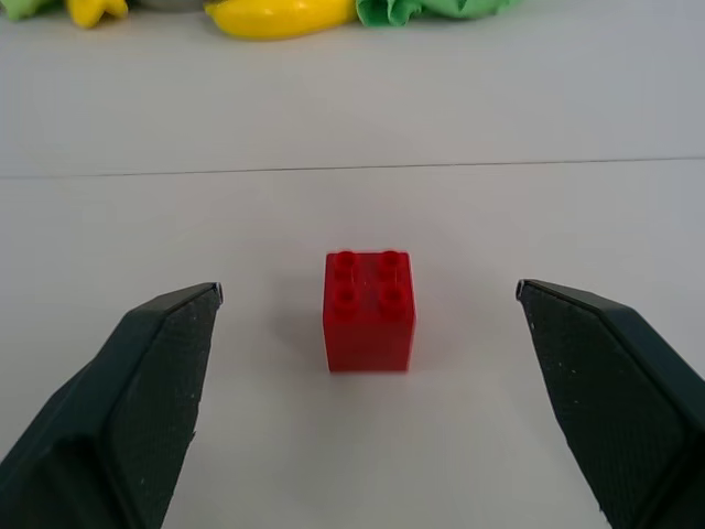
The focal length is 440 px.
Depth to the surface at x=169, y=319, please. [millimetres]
75 millimetres

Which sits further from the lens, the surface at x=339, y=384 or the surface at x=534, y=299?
The surface at x=339, y=384

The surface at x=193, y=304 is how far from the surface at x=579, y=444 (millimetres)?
77 millimetres

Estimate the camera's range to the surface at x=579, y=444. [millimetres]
77 millimetres

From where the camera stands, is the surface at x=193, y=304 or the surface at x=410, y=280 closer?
The surface at x=193, y=304

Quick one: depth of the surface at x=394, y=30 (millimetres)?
419 millimetres

